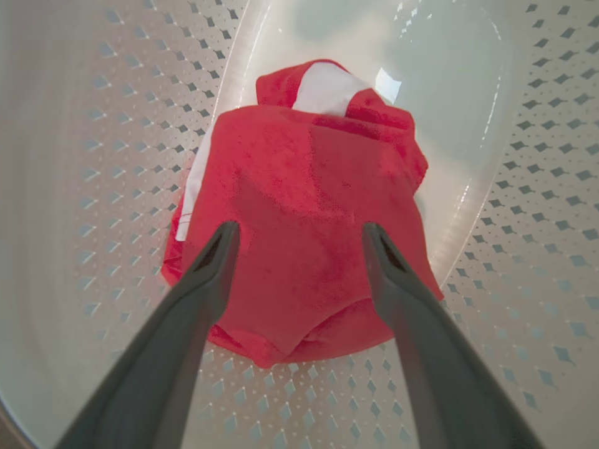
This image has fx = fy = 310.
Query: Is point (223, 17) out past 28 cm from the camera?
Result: no
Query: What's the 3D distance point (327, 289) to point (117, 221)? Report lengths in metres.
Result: approximately 0.104 m
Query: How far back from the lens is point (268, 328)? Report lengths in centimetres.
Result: approximately 15.5 cm
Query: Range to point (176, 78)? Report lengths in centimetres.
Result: approximately 14.9 cm
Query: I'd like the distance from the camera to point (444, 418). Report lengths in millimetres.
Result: approximately 56 mm
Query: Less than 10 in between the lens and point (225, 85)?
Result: yes
